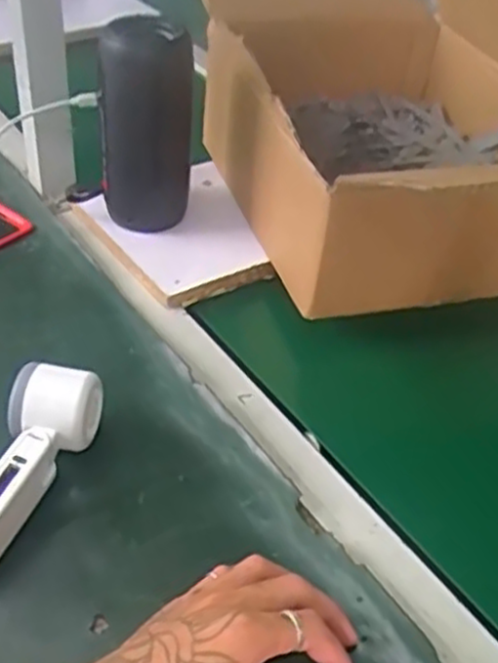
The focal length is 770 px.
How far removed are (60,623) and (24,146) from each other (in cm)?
52.7

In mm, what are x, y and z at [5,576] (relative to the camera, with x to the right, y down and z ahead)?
(-155, 156, 479)

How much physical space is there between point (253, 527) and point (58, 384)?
0.168 metres

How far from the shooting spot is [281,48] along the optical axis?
85.2cm

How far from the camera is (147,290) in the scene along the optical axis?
70.5cm

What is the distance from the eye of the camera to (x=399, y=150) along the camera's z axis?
2.675ft

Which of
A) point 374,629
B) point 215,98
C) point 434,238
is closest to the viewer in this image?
point 374,629

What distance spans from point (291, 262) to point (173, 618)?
36.2 centimetres

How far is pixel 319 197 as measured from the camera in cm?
62.8

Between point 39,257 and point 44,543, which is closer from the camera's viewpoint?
point 44,543

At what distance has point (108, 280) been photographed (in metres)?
0.717

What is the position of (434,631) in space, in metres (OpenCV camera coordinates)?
(0.114, 0.186, 0.475)

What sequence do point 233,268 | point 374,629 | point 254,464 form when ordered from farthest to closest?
1. point 233,268
2. point 254,464
3. point 374,629

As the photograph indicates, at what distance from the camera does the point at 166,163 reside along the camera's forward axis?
74.4 centimetres

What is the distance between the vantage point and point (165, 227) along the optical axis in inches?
31.09

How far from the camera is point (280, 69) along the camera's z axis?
0.864 meters

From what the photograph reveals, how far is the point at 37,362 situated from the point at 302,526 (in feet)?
0.727

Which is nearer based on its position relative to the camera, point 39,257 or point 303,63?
point 39,257

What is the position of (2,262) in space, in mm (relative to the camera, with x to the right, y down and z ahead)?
(-233, -65, 725)

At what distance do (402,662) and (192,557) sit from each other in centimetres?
14.4

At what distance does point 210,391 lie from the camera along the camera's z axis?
1.985 ft

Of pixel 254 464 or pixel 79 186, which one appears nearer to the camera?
pixel 254 464

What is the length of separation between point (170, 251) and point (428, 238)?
0.834 ft
